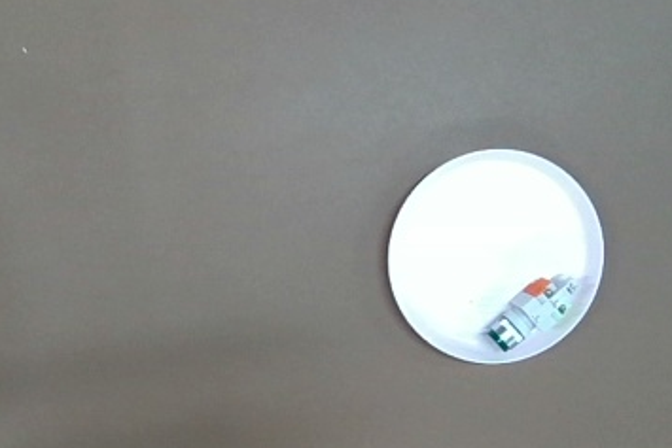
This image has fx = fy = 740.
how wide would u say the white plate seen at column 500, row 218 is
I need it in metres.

0.18

